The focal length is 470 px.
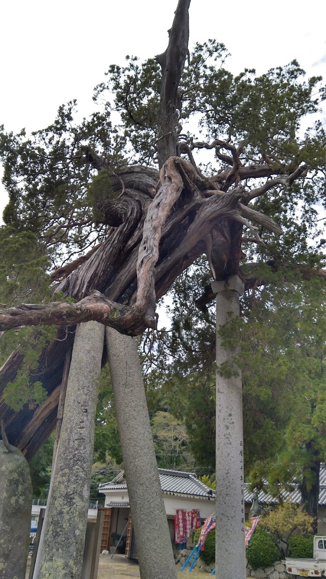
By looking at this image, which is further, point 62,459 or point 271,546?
point 271,546

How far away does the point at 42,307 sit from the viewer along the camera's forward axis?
3.21 metres

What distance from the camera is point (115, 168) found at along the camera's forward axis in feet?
21.9

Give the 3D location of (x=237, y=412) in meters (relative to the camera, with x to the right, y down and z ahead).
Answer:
(0.97, 1.60, 6.05)

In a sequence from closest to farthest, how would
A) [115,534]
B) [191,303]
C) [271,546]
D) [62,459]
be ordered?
[62,459] < [191,303] < [271,546] < [115,534]

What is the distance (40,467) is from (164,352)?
4.03 meters

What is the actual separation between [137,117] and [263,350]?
3980 mm

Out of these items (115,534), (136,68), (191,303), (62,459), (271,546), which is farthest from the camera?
(115,534)

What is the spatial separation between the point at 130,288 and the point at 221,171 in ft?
9.73

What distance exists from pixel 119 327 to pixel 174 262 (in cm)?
264

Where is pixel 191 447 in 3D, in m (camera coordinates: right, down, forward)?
(0.50, 2.82, 8.29)

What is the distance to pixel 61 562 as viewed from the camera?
13.7 feet

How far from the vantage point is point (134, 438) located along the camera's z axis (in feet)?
17.4

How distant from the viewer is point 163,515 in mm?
5070

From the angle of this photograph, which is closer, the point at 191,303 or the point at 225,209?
the point at 225,209

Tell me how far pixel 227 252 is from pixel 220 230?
36 cm

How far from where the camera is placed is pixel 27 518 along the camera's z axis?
5188mm

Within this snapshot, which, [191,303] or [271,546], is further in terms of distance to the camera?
[271,546]

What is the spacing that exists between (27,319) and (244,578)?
4.31 m

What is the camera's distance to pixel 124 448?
17.5 feet

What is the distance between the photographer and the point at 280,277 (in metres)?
6.34

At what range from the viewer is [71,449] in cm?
466

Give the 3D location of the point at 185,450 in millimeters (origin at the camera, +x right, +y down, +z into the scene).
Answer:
(1020, 7419, 21359)
